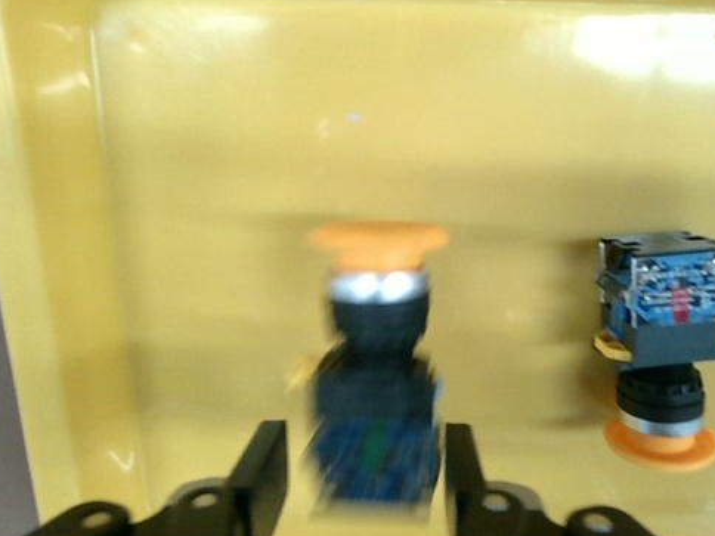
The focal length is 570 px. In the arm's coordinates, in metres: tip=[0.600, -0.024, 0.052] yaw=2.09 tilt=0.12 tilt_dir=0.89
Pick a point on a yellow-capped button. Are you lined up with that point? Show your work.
Yellow-capped button: pixel (373, 380)
Where the gripper would land: (367, 455)
Gap right in the picture ≈ 0.002 m
Gap up in the picture ≈ 0.022 m
Picture right, in the arm's axes = (cos(yaw), sin(yaw)) = (cos(2.09), sin(2.09)) = (-0.496, 0.868)
Picture up, in the arm's axes = (-sin(yaw), cos(yaw)) = (-0.868, -0.496)
Move = gap right * picture right + gap up * picture up = 0.002 * (-0.496, 0.868) + 0.022 * (-0.868, -0.496) = (-0.020, -0.009) m
Target = tip + move = (0.600, -0.024) + (-0.020, -0.009) = (0.580, -0.033) m
Length of the move = sqrt((-0.020)^2 + (-0.009)^2) = 0.022 m
Lined up (within 0.02 m)? 0.022 >= 0.02, so no
